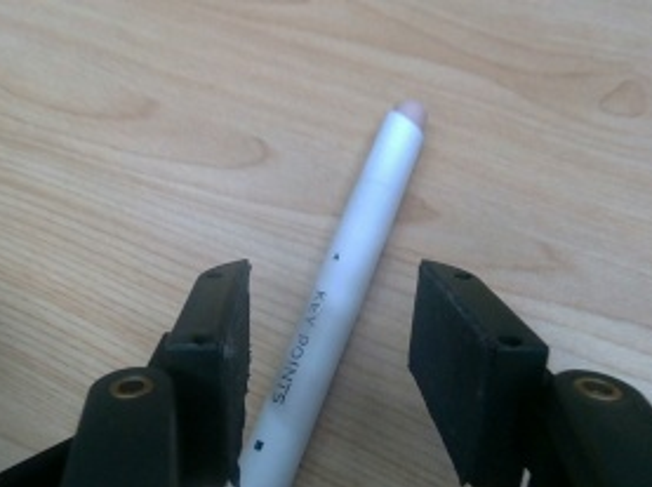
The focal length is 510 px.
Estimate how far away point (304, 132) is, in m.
0.154
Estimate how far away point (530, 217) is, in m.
0.137
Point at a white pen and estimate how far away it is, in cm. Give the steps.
Location: (361, 236)
Opposite edges: (300, 330), (344, 347)
Size in pixels = √((344 − 300)² + (347 − 330)²) = 47 px
Physical size ≈ 1.1 cm
Distance from the camera = focal length × physical size ÷ size in pixels = 510 × 1.1 ÷ 47 = 11.9 cm
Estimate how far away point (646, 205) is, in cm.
13.6
